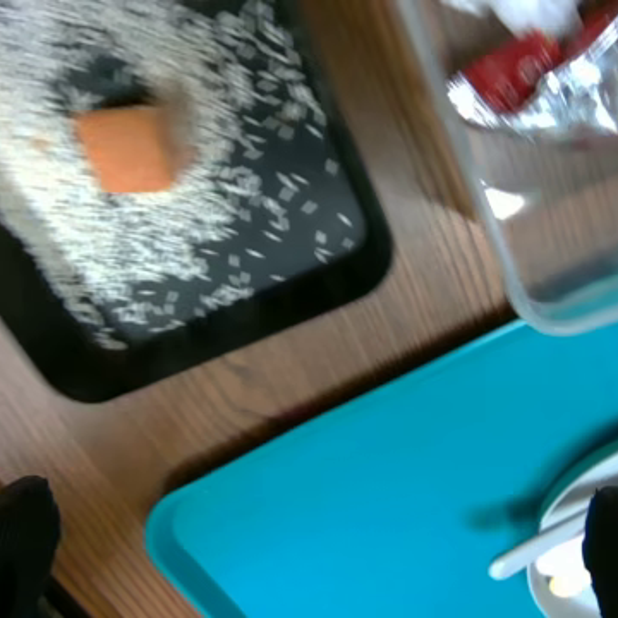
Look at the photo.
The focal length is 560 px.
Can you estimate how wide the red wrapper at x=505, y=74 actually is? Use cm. Maybe 2.2 centimetres.
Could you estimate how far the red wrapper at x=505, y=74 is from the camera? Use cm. Roughly 22.4 centimetres from the viewpoint.
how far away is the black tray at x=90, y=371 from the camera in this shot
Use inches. The depth is 11.8 inches.
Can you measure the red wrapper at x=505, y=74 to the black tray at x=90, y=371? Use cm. Close to 24.8 centimetres.
